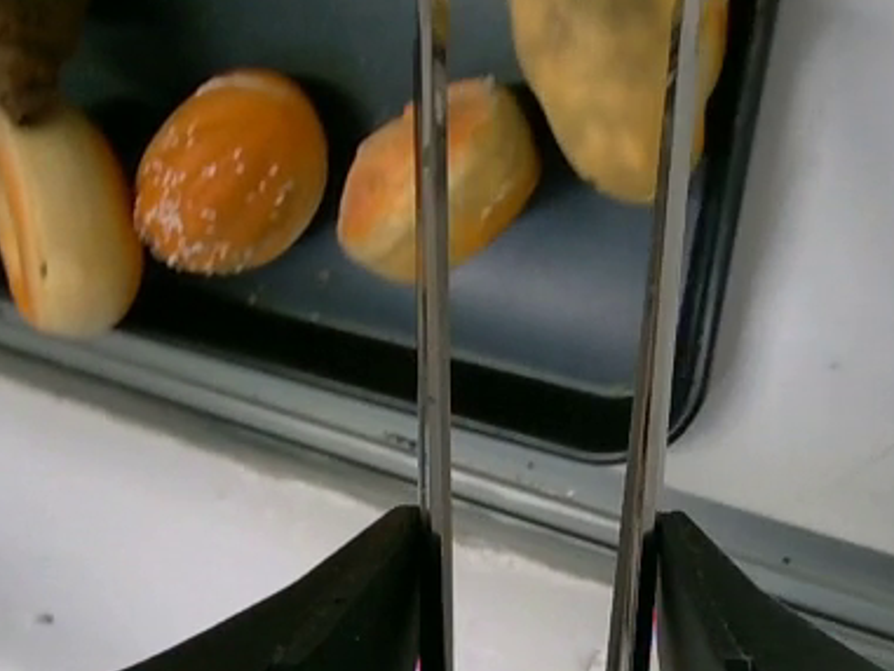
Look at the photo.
> Does the bread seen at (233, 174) have to be pushed rightward to align with the gripper, assuming the gripper remains in place? Write 1 for yes and 0 for no.
1
> Would 40cm of travel straight ahead put the fingertips further forward than the bread? Write 1 for yes and 0 for no.
1
